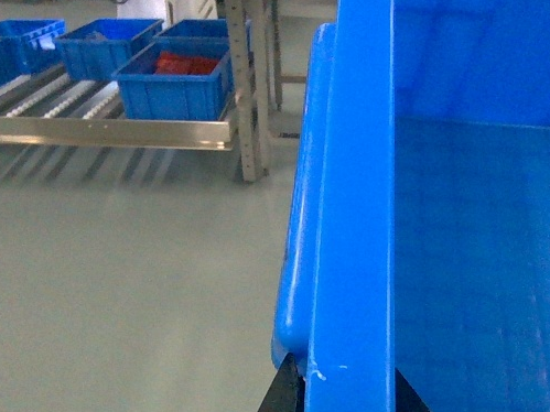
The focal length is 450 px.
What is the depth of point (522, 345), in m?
0.24
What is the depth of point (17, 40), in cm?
183.7
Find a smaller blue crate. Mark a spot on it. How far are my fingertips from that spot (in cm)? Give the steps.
Where the fingertips would meet: at (336, 369), depth ~ 10.0 cm
Smaller blue crate: at (153, 97), depth ~ 143.4 cm
Ahead = object depth - fingertip depth = 143.4 - 10.0 = 133.4 cm
Right of the fingertips ~ -47.1 cm
Down from the fingertips ~ -57.6 cm
Straight-line distance = sqrt(ahead**2 + right**2 + down**2) = sqrt(133.4**2 + (-47.1)**2 + (-57.6)**2) = 152.7 cm
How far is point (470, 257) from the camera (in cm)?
26.2
